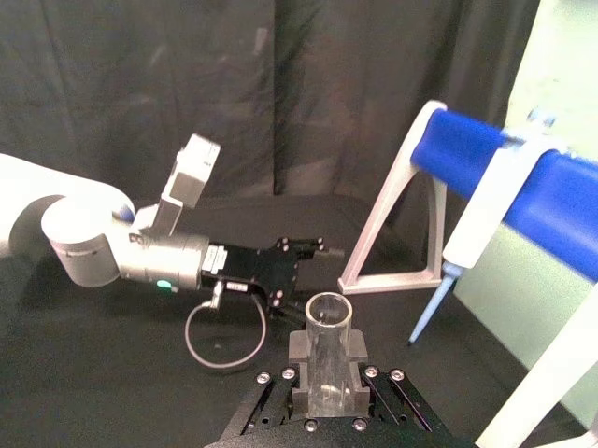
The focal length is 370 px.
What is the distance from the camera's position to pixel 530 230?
292mm

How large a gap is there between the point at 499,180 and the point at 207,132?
0.56 metres

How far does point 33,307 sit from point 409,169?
50.4 cm

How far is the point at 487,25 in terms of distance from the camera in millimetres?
679

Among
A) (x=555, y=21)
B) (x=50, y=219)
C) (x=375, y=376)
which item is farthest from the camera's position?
(x=555, y=21)

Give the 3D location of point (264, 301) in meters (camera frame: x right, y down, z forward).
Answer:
(-0.034, 0.079, 0.376)

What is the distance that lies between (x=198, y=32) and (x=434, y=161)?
1.544ft

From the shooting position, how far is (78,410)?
0.35m

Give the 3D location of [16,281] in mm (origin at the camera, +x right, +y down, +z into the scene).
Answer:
(-387, 78, 500)

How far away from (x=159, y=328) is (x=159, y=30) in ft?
1.62

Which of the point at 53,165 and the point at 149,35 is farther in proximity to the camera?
the point at 53,165

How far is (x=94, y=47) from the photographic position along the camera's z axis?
615 millimetres

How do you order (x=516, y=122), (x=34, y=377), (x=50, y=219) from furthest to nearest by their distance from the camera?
(x=516, y=122)
(x=34, y=377)
(x=50, y=219)

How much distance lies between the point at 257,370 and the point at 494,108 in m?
0.68

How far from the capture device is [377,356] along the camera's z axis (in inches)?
17.72

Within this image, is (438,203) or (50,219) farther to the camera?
(438,203)

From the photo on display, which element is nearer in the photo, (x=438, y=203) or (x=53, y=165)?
(x=438, y=203)

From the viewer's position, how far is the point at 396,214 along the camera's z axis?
0.85 m

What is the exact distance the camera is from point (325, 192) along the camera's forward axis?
2.792 ft

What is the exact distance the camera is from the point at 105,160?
71.0cm

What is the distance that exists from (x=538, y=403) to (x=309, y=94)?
0.63m

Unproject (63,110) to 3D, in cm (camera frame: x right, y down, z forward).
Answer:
(-42.2, -20.5, 65.4)

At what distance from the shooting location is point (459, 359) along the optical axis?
17.77 inches
